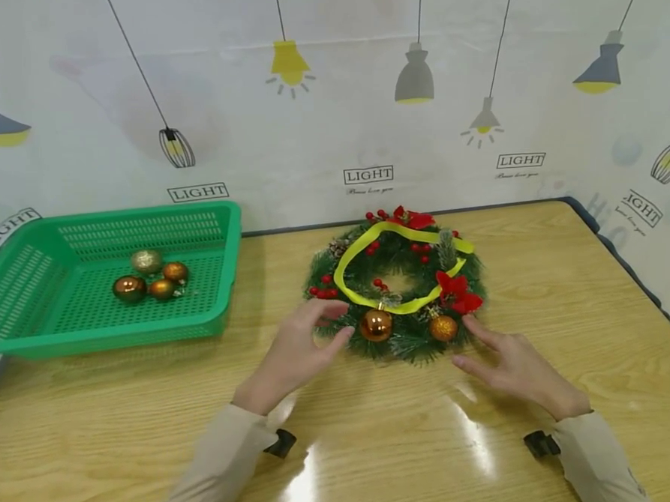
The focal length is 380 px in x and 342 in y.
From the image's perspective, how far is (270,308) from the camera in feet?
2.056

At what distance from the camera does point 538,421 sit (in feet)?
1.508

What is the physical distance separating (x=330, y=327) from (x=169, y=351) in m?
0.243

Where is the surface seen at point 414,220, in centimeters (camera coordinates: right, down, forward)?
(13.6, -5.8, 63.0)

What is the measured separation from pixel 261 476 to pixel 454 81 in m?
0.661

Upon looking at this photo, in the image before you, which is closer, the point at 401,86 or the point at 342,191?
the point at 401,86

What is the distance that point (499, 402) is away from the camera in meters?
0.482

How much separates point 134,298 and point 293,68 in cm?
46.5

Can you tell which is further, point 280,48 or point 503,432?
point 280,48

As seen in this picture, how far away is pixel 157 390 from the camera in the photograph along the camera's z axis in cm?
55.5

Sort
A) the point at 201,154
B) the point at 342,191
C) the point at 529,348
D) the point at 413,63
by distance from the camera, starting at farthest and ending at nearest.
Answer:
the point at 342,191, the point at 201,154, the point at 413,63, the point at 529,348

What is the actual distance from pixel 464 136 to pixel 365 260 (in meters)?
0.300

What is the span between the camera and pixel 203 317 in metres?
0.532

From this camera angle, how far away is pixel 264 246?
0.734 metres

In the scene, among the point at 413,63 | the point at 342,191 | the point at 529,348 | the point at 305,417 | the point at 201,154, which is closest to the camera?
the point at 529,348

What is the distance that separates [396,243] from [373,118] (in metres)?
0.234

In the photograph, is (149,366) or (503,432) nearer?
(503,432)

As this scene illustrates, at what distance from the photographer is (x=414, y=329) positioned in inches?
20.71

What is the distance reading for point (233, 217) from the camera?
2.111 feet

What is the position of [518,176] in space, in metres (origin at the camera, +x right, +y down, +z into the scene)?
(0.362, -0.164, 0.705)

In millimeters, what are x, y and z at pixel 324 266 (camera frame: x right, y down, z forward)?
(-16, 27, 609)

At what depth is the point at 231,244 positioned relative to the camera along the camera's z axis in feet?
1.954

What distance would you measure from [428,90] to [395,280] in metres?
0.349
